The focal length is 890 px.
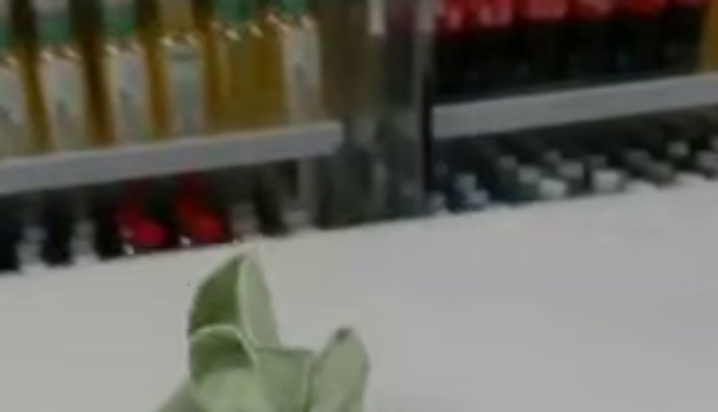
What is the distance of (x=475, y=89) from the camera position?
120.5 cm

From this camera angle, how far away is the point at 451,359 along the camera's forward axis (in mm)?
438

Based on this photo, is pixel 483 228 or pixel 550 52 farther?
pixel 550 52

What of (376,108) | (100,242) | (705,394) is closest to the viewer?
(705,394)

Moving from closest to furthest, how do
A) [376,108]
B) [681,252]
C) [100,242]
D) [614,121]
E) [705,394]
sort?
[705,394] → [681,252] → [376,108] → [100,242] → [614,121]

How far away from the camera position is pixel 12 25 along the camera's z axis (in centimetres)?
101.8

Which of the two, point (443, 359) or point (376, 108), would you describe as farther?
point (376, 108)

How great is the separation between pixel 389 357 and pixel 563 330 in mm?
93

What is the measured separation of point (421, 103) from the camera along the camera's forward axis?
3.384ft

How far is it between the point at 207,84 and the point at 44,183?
23.5cm

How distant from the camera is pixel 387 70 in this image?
1033mm

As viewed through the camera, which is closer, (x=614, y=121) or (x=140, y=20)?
(x=140, y=20)

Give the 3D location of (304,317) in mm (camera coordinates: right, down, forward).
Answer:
(-31, 60, 480)

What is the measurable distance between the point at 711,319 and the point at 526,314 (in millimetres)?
91

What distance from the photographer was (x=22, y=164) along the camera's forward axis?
1.009 meters

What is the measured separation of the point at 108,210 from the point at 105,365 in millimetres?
860

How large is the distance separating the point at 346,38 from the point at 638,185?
0.510m

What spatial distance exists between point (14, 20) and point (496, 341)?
32.05 inches

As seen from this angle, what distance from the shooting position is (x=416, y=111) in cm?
103.7

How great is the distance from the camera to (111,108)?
105.1cm

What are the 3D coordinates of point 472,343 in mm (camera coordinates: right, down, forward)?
(55, 69, 455)

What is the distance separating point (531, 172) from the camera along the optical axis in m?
1.335

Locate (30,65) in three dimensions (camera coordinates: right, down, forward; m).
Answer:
(-0.393, -0.169, 1.019)
